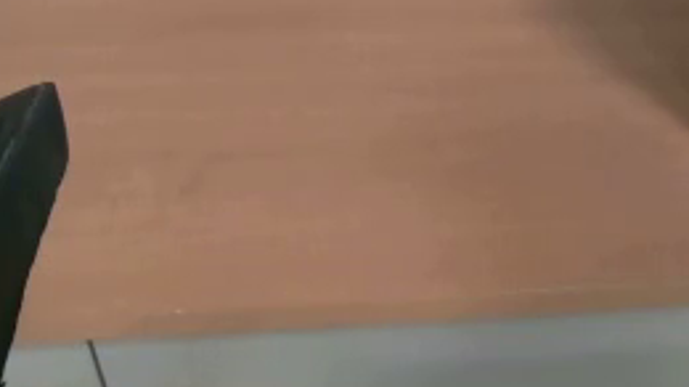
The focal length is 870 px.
The estimated distance from the surface at (663, 155) to the surface at (80, 255) is 32.0 cm.
The estimated distance from the surface at (263, 157) to the surface at (279, 377) is 12.2 cm.
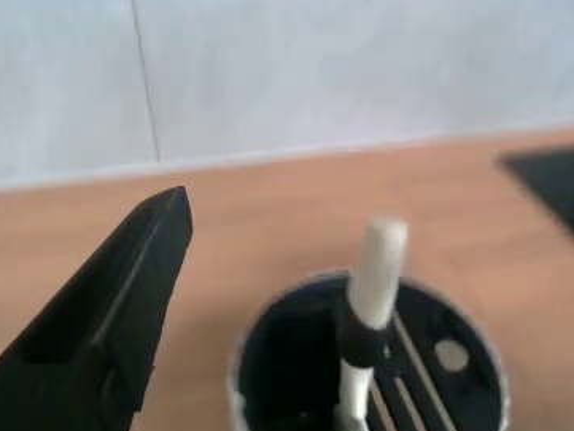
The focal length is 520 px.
The estimated distance from the surface at (566, 401) to the surface at (566, 393) is 1.1 cm.
The estimated distance from the surface at (306, 85) to the surface at (59, 50) is 30.1 cm.
